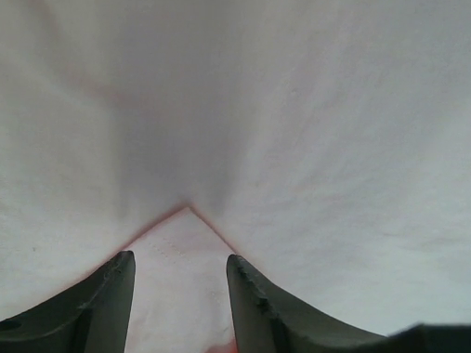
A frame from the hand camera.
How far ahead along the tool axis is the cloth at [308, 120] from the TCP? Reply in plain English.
Looking down the gripper's axis, the fingertips are behind the cloth at [308, 120] by 4.2 cm.
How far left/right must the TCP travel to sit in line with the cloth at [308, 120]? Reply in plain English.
The left/right gap between the gripper fingers and the cloth at [308, 120] measures 5.1 cm right.
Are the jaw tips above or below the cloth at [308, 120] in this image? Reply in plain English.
The jaw tips appear below the cloth at [308, 120] in the image.
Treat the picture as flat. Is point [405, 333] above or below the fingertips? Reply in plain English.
Point [405, 333] appears below the fingertips in the picture.
